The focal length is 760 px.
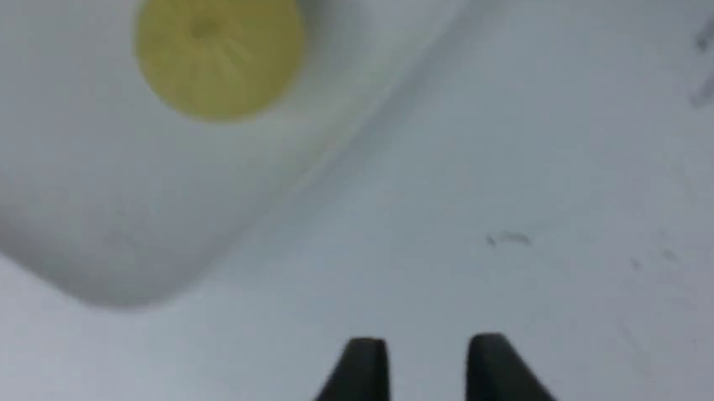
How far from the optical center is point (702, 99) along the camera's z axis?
0.845 feet

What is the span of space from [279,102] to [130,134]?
0.051 m

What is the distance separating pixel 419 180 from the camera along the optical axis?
0.859 feet

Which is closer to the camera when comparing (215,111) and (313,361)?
(215,111)

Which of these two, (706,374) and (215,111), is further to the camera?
(706,374)

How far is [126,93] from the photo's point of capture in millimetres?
257

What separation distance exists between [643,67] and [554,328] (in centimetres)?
9.6

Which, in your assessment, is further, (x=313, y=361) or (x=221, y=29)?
(x=313, y=361)

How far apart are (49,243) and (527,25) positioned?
179 millimetres

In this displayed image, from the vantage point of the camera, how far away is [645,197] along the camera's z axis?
264mm

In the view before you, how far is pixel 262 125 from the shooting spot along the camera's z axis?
0.848 ft

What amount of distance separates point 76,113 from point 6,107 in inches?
0.91

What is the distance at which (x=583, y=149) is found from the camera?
0.260 m

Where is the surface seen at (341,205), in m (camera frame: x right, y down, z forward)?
(-0.005, 0.002, 0.263)

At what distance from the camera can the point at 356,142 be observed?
260 mm

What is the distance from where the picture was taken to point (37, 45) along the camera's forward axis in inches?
9.99

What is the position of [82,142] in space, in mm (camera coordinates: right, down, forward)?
(-93, -20, 259)

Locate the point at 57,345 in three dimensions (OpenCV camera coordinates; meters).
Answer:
(-0.105, 0.051, 0.270)

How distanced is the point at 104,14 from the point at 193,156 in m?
0.054

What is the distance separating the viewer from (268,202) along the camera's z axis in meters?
0.262

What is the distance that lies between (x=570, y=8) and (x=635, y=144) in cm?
5.2
